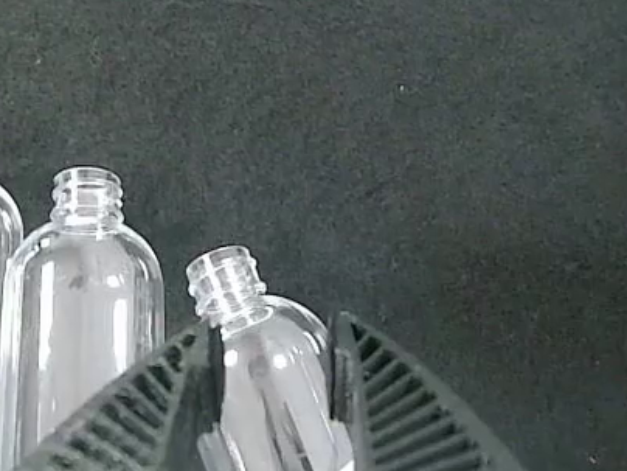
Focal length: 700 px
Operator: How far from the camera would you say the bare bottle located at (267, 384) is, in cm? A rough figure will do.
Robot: 16
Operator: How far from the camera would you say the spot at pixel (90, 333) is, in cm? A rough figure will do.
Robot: 17
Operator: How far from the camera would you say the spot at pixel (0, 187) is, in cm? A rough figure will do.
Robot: 21
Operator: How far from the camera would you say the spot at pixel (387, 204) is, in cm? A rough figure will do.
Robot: 20
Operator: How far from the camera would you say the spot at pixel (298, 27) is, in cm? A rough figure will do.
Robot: 22
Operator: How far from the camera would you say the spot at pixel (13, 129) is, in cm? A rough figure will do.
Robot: 22
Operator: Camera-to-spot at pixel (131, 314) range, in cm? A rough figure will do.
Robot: 17
